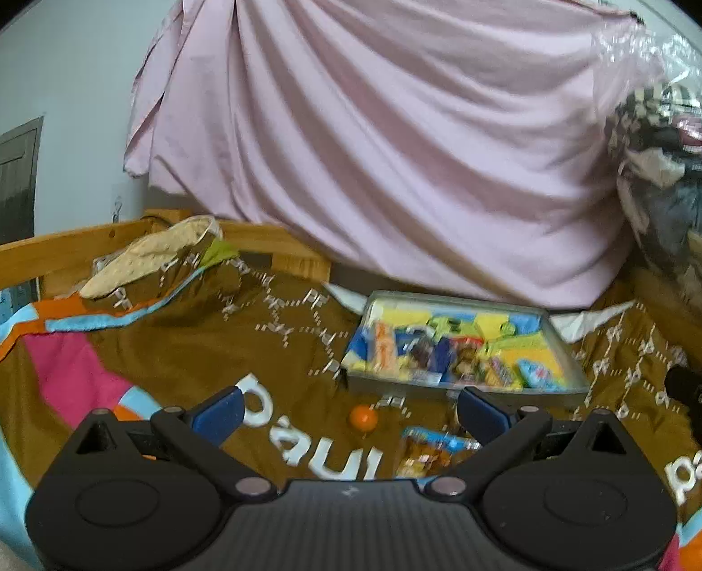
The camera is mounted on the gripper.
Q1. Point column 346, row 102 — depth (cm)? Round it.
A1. Its depth is about 59 centimetres.

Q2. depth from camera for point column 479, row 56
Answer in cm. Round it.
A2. Roughly 55 centimetres.

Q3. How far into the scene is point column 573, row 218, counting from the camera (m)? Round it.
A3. Approximately 0.62 metres.

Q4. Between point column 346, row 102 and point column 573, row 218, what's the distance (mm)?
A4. Roughly 546 millimetres in a straight line.

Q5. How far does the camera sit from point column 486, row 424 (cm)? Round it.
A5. Somewhere near 10 centimetres.

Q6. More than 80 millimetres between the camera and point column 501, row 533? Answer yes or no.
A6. no

